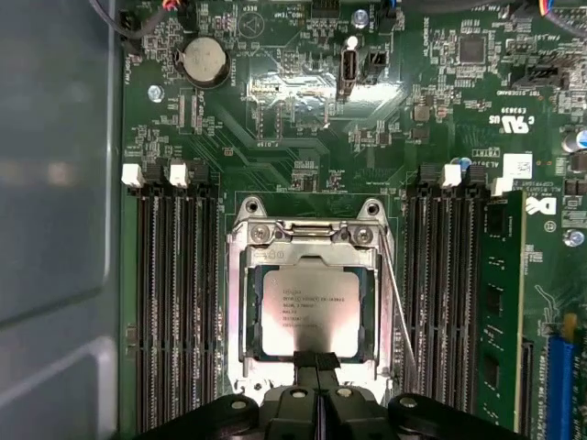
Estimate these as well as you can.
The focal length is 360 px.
Judging by eye, the coin battery at (x=203, y=63) is 6 inches from the camera.
The camera's distance to the cpu cover at (x=310, y=235) comes out to 6 inches.
From the cpu cover at (x=310, y=235) to the green memory module at (x=501, y=312) it is 3 inches.
The camera depth at the green memory module at (x=501, y=312) is 6 inches.
The spot at (x=212, y=231) and the coin battery at (x=203, y=63) sit about 3 inches from each other.
